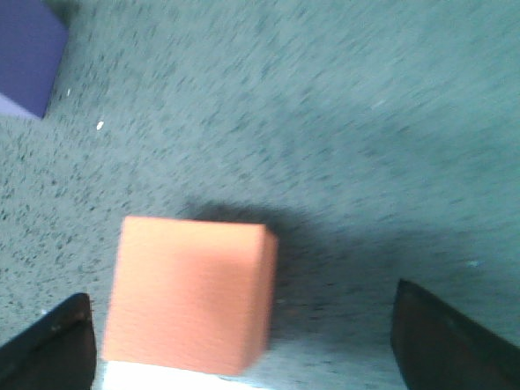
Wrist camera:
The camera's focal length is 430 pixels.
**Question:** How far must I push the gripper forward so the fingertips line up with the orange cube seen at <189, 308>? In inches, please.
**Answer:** Roughly 1.9 in ahead of the tips.

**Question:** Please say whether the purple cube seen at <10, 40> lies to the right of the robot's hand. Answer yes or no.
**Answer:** no

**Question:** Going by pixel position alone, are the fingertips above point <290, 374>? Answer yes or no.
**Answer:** Yes.

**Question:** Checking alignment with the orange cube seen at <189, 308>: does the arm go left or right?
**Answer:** left

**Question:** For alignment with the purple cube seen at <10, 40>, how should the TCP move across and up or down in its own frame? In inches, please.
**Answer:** Go 4.8 in to the left and 2.7 in up.

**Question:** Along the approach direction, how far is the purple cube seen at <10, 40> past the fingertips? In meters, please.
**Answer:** 0.145 m more.

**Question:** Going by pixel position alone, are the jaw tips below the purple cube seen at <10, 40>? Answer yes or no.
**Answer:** Yes.

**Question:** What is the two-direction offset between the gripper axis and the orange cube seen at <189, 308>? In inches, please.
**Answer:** To line the gripper up with the orange cube seen at <189, 308> in its own frame, it should move 0.8 in to the left and 1.1 in down.

